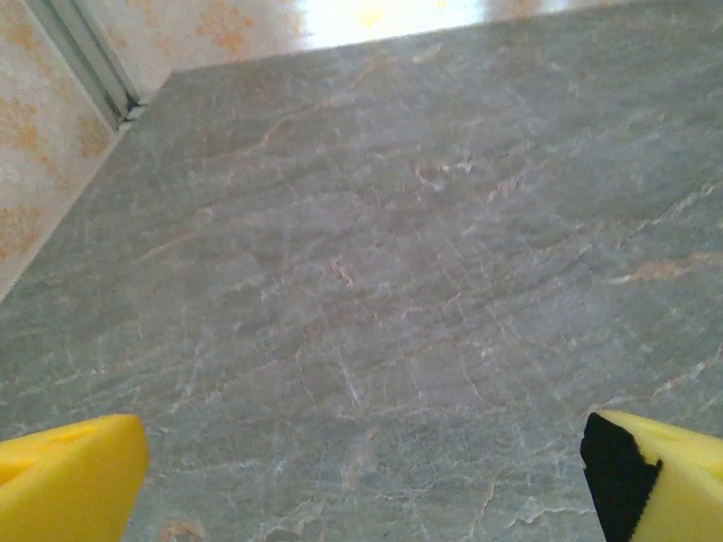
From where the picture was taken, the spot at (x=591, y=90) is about 314 millimetres away.
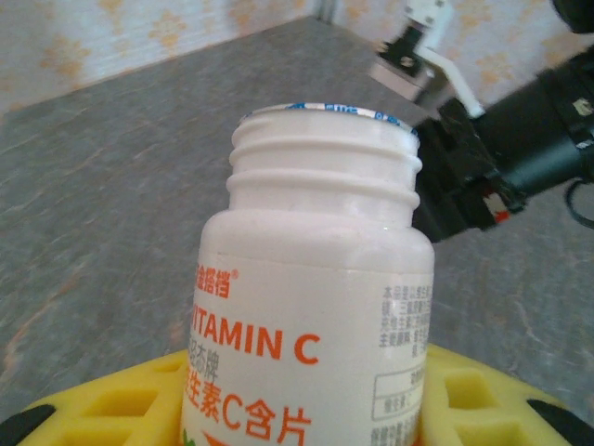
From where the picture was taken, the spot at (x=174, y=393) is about 67 millimetres away.
